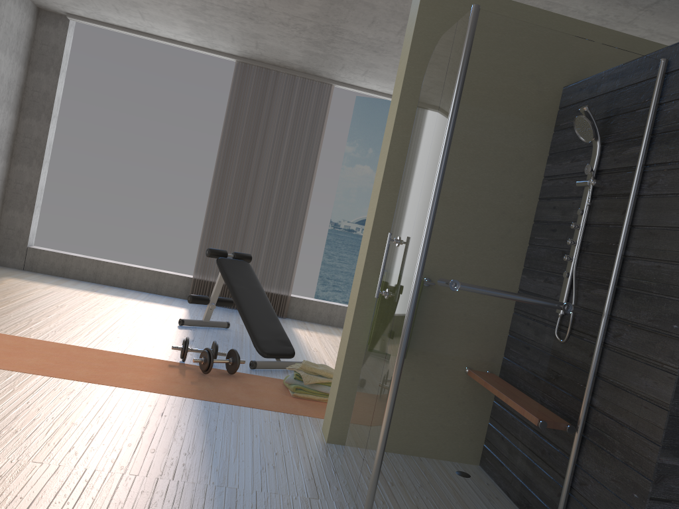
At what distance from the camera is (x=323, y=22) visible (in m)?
4.80

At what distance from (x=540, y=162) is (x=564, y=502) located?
140 cm

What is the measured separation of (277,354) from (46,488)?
94.7 inches

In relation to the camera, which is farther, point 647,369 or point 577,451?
point 577,451

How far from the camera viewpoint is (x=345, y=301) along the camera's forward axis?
123ft

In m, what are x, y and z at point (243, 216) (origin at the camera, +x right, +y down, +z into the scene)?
(-1.08, -0.43, 6.62)

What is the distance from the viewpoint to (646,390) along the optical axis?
2.14 meters

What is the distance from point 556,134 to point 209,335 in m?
3.65

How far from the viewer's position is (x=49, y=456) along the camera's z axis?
7.76 ft

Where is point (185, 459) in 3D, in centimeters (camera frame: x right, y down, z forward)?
(-68, 91, 259)

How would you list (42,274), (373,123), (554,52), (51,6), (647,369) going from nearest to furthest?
(647,369) < (554,52) < (51,6) < (42,274) < (373,123)

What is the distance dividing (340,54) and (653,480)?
4.57 metres

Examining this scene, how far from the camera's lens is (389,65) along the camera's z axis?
5.61 metres

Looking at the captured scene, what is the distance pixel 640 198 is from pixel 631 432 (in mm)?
922

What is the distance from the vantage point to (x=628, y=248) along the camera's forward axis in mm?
2394

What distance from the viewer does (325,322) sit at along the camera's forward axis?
22.7ft

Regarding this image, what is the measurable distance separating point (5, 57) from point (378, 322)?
5036mm

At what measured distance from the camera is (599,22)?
3.75m

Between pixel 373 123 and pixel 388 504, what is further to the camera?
pixel 373 123

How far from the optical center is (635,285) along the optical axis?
231 cm

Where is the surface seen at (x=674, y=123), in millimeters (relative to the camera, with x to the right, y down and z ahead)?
(1297, -507, 2276)

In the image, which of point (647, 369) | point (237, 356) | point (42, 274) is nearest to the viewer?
point (647, 369)

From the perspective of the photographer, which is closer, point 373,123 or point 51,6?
point 51,6
